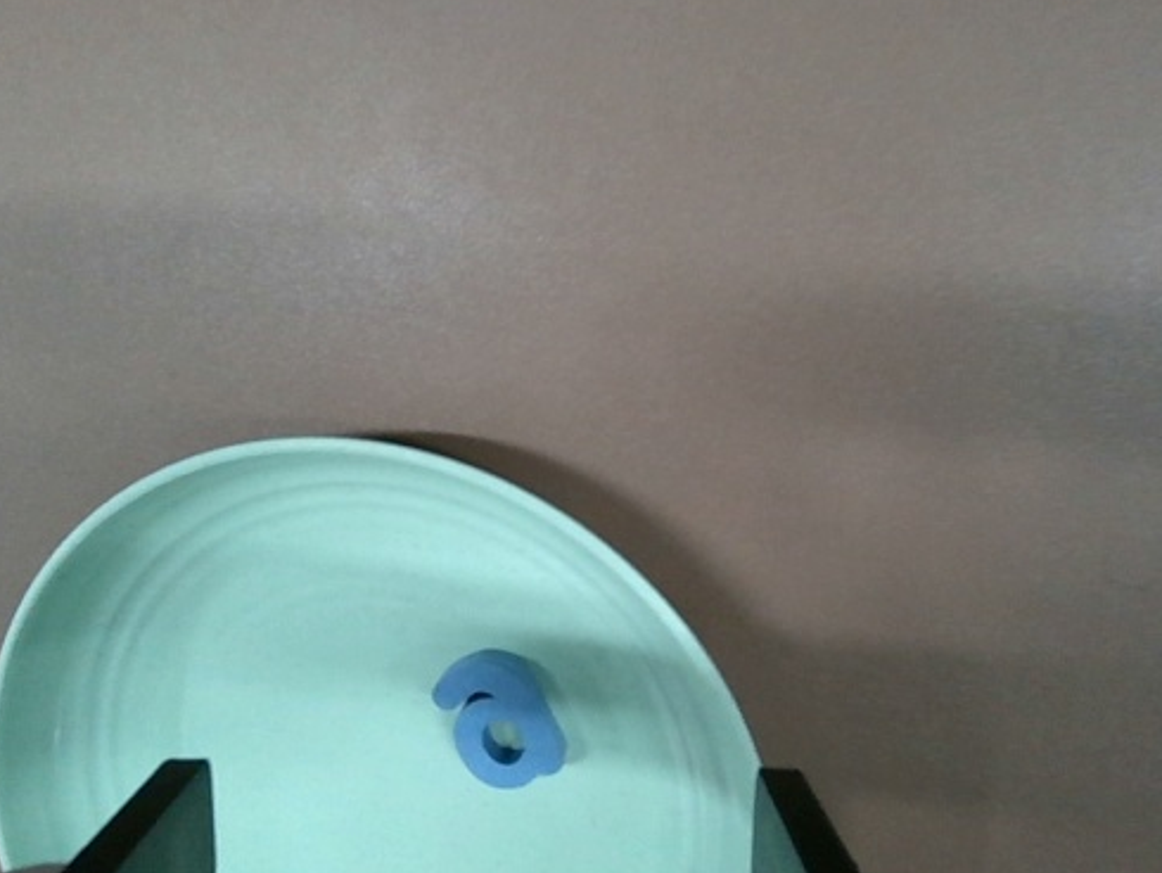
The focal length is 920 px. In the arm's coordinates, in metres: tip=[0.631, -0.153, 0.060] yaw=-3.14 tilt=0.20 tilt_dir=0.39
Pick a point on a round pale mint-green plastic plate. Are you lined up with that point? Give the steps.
Round pale mint-green plastic plate: pixel (205, 601)
Where the gripper would land: (544, 685)
Gap right in the image ≈ -0.091 m
Gap up in the image ≈ 0.015 m
Image right, in the arm's axes = (cos(yaw), sin(yaw)) = (cos(-3.14), sin(-3.14)) = (-1.000, -0.002)
Image up, in the arm's axes = (-sin(yaw), cos(yaw)) = (0.002, -1.000)
Move = gap right × image right + gap up × image up = -0.091 × (-1.000, -0.002) + 0.015 × (0.002, -1.000) = (0.091, -0.015) m
Target = tip + move = (0.631, -0.153) + (0.091, -0.015) = (0.722, -0.168) m
Length of the move = √(0.091² + (-0.015)²) = 0.092 m
Lined up (within 0.02 m)? 0.092 ≥ 0.02, so no
